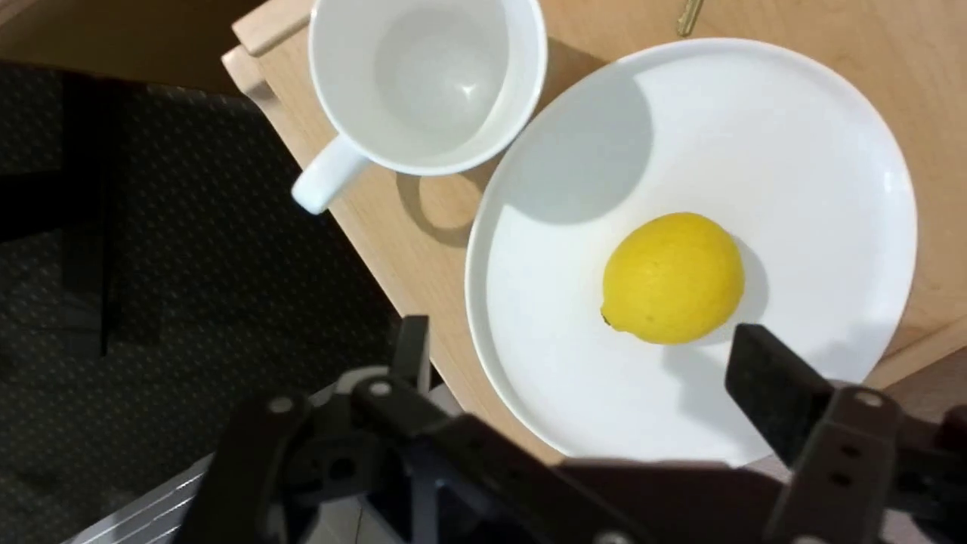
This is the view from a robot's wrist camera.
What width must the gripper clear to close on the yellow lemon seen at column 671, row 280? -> Around 7.0 centimetres
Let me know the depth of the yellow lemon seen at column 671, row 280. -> Around 27.9 centimetres
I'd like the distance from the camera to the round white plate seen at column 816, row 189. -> Around 32.2 centimetres
